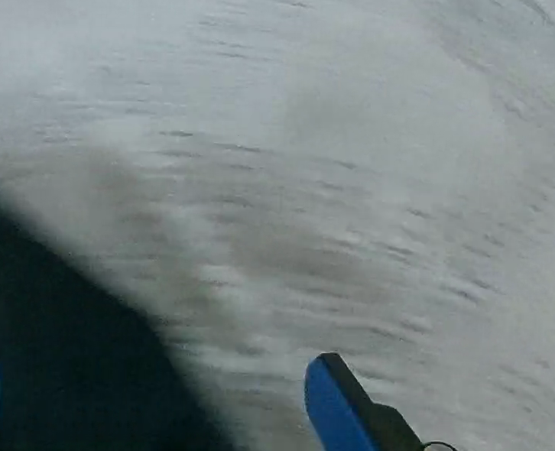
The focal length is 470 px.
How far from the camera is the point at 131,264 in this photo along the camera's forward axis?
154 millimetres

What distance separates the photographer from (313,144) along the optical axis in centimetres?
17.3

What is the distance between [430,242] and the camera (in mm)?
168

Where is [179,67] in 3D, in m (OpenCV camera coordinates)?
(-0.036, -0.062, 0.176)

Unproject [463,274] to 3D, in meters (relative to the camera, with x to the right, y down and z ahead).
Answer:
(0.070, 0.017, 0.167)

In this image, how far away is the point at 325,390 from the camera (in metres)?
0.103

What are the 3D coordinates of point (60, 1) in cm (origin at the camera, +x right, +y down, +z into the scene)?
(-9.3, -10.3, 18.1)

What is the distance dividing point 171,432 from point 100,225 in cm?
7.5

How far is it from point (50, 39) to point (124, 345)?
0.132m

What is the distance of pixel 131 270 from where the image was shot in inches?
6.05

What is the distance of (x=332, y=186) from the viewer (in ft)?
0.555

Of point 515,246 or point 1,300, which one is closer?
point 1,300

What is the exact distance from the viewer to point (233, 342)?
0.152 m

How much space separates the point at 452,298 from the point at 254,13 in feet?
0.447

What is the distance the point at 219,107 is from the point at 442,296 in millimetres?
107

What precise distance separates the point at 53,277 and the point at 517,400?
0.585 ft

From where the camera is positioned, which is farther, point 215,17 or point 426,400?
point 215,17

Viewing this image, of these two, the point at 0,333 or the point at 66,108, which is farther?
the point at 66,108

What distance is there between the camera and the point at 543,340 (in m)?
0.164

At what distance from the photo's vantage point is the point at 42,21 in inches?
6.97

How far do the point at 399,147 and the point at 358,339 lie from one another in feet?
0.236
